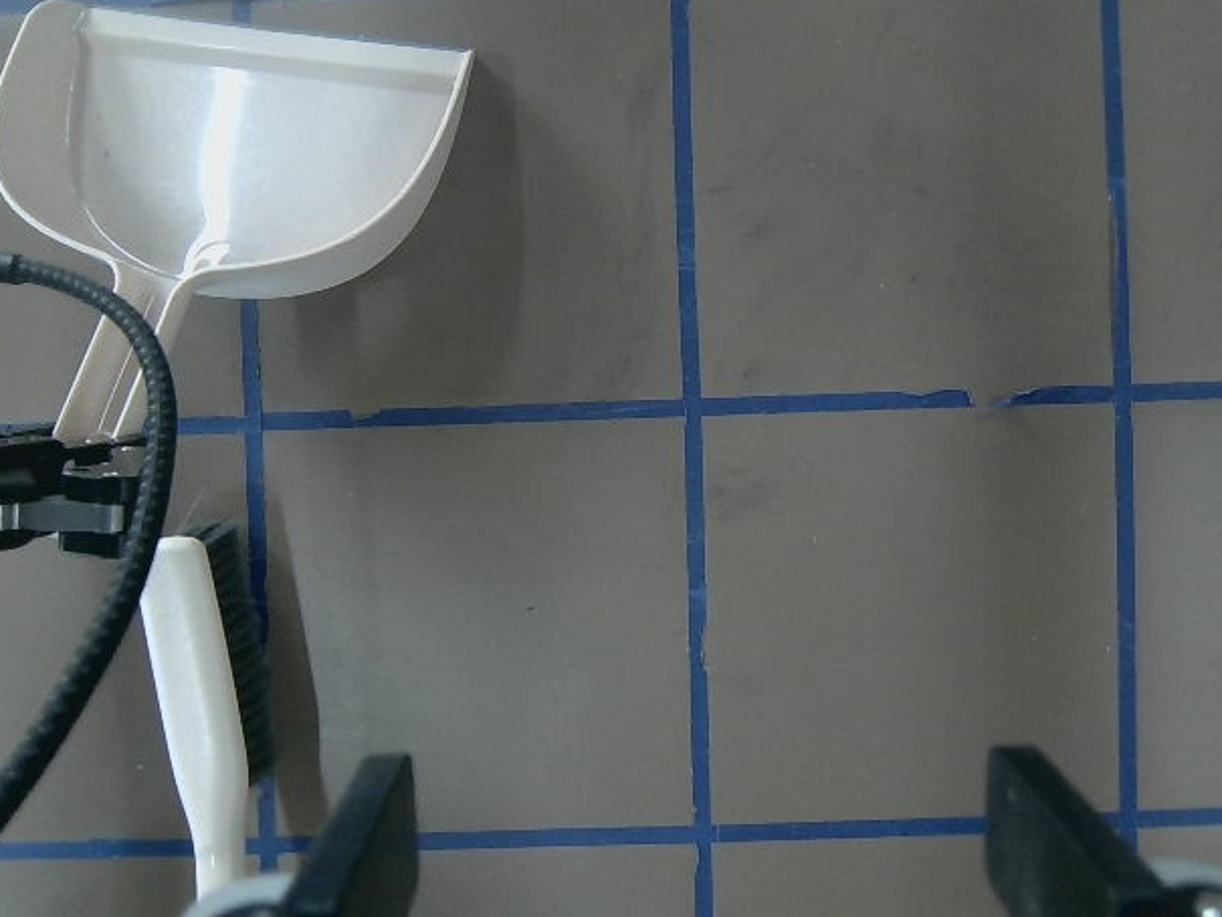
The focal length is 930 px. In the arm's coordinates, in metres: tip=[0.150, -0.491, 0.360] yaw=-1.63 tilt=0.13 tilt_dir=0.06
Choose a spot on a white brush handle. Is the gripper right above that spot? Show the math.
White brush handle: at (180, 604)
Where the gripper would land: (662, 563)
Gap right in the picture: about -0.243 m
Gap up in the picture: about -0.010 m
Picture right, in the arm's axes = (cos(yaw), sin(yaw)) = (cos(-1.63), sin(-1.63)) = (-0.059, -0.998)
Picture up, in the arm's axes = (-sin(yaw), cos(yaw)) = (0.998, -0.059)
Move = gap right * picture right + gap up * picture up = -0.243 * (-0.059, -0.998) + (-0.010) * (0.998, -0.059) = (0.004, 0.243) m
New position = tip + move = (0.150, -0.491) + (0.004, 0.243) = (0.154, -0.248) m
Distance to move = sqrt(0.004^2 + 0.243^2) = 0.243 m
Lined up (within 0.02 m)? 0.243 >= 0.02, so no
